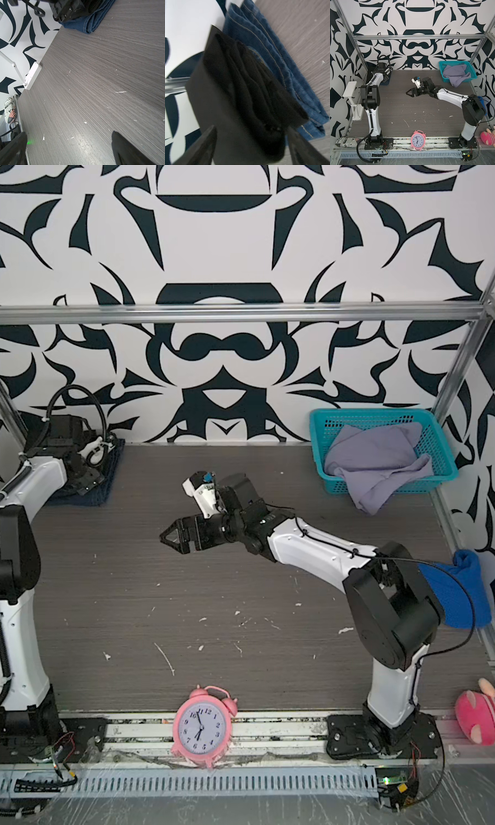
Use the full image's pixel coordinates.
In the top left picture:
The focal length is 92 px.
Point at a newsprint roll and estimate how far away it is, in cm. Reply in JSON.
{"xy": [9, 110], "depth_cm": 51.1}
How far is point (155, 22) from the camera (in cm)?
21.9
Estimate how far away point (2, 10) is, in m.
0.398
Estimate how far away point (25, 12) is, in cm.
44.1
